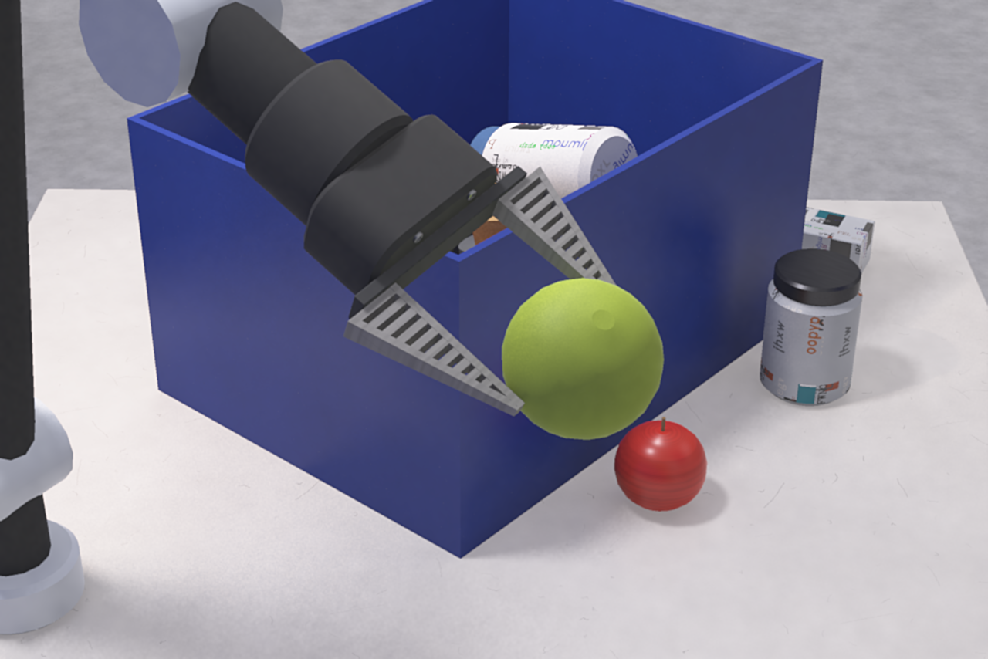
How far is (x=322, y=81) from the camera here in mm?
719

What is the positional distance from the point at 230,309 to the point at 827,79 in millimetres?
2618

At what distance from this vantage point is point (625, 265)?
3.742ft

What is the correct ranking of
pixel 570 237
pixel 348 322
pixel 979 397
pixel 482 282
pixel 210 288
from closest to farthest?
pixel 348 322, pixel 570 237, pixel 482 282, pixel 210 288, pixel 979 397

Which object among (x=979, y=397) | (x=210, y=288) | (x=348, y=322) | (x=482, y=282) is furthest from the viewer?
(x=979, y=397)

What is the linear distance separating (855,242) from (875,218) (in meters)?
0.13

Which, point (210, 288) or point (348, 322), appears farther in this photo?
point (210, 288)

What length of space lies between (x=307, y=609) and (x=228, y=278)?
0.24 metres

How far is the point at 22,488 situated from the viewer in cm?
100.5

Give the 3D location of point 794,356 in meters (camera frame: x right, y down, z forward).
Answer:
(0.216, 0.020, 1.238)

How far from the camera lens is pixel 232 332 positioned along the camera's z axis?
1.18 m

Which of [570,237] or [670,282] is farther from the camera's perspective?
[670,282]

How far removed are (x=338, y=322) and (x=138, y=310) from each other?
33.4cm

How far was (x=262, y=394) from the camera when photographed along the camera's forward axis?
1.19m

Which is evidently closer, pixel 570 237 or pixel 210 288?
pixel 570 237

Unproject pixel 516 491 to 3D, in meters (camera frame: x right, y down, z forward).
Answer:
(0.015, 0.107, 1.135)

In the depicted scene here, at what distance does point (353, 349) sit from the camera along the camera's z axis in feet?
3.60

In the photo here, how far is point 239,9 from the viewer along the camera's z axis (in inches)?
29.27

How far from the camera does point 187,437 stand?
4.018 feet

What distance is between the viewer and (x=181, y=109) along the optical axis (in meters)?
1.19

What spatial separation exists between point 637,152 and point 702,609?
460mm

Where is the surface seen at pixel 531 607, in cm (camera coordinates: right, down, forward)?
(2.3, 17.3, 107.0)

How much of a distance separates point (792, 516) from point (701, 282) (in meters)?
0.18
